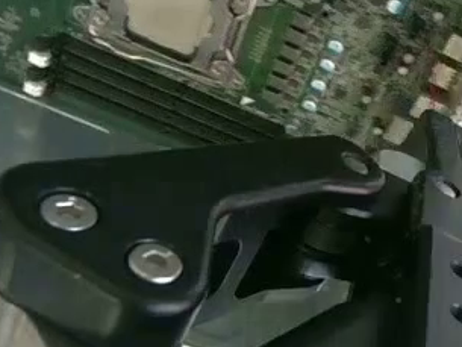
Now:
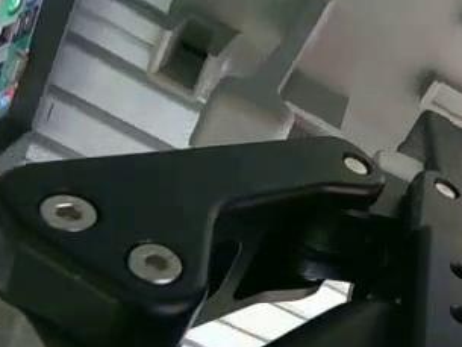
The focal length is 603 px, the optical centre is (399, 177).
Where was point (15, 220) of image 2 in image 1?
on the gripper
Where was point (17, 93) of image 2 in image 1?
hidden
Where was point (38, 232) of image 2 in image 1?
on the gripper
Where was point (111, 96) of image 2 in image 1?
out of view
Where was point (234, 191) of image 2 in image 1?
on the gripper
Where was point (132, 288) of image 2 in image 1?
on the gripper
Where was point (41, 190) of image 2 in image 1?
on the gripper
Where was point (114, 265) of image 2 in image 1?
on the gripper
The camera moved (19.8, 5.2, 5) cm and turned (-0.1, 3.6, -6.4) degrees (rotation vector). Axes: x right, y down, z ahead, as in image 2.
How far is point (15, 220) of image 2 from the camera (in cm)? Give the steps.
Same point in image 1: it moves with the camera, so can't triangulate
Depth: about 7.1 cm
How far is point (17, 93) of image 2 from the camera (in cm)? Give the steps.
Same point in image 1: hidden, so can't triangulate
Depth: about 34.2 cm
